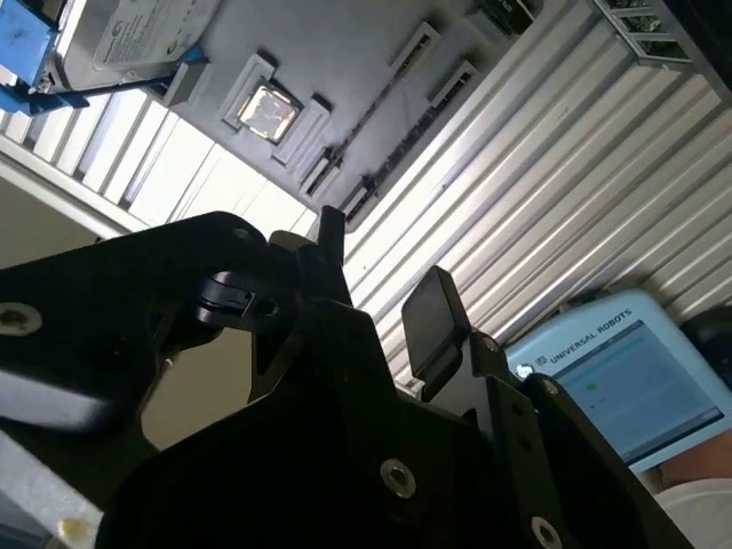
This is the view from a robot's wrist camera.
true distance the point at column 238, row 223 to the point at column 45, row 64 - 138 millimeters.
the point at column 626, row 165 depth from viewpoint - 356 millimeters.
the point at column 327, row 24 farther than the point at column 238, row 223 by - 191 millimeters.
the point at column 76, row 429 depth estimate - 62 millimeters.
